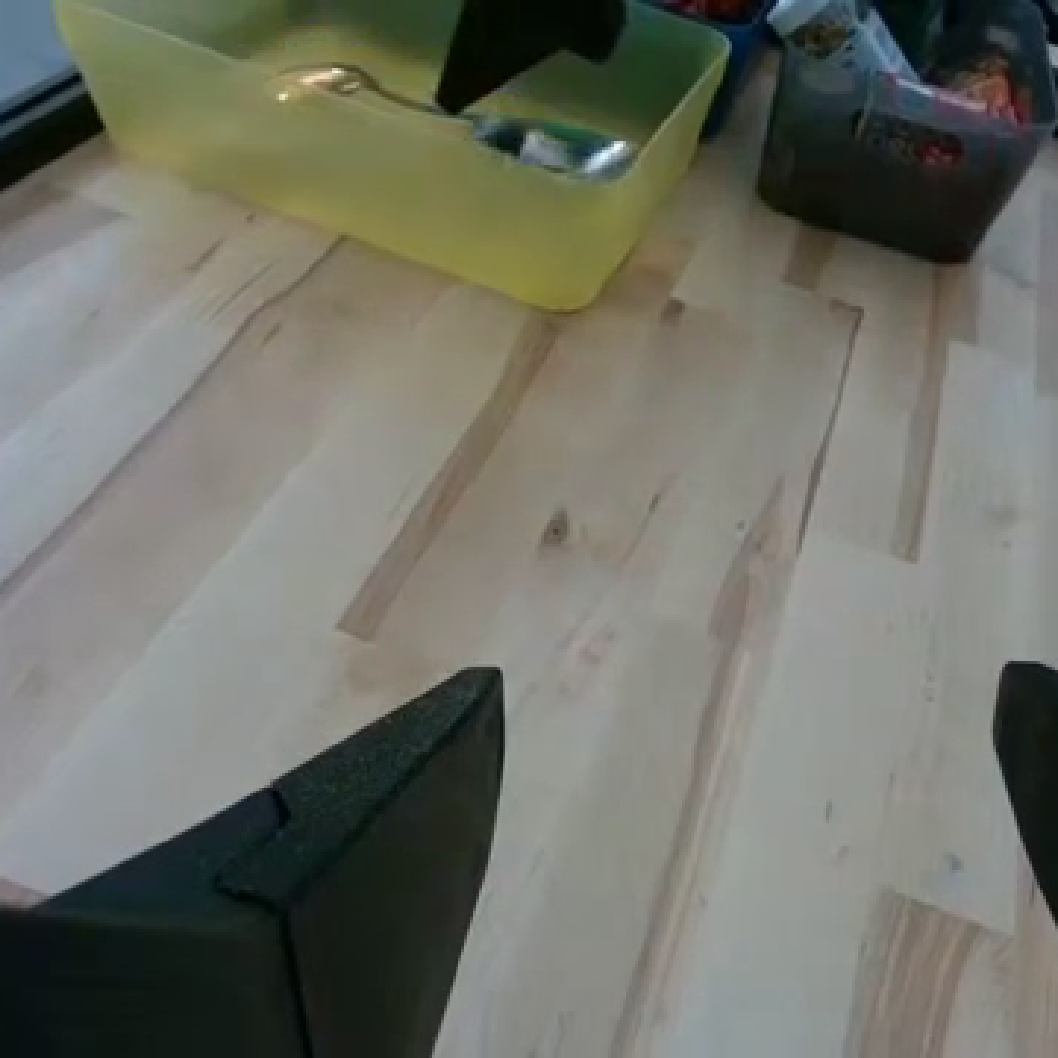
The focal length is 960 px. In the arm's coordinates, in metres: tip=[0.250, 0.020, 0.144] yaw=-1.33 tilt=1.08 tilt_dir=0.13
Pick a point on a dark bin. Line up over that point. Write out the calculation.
Dark bin: at (841, 180)
Going straight down, the gripper lands at: (586, 1049)
Gap right in the image ~ 0.104 m
Gap up in the image ~ 0.398 m
Image right, in the arm's axes = (cos(yaw), sin(yaw)) = (cos(-1.33), sin(-1.33)) = (0.238, -0.971)
Image up, in the arm's axes = (-sin(yaw), cos(yaw)) = (0.971, 0.238)
Move = gap right * image right + gap up * image up = 0.104 * (0.238, -0.971) + 0.398 * (0.971, 0.238) = (0.411, -0.006) m
New position = tip + move = (0.250, 0.020) + (0.411, -0.006) = (0.661, 0.014) m
Length of the move = sqrt(0.411**2 + (-0.006)**2) = 0.411 m
Already lined up (within 0.02 m)? 0.411 >= 0.02, so no
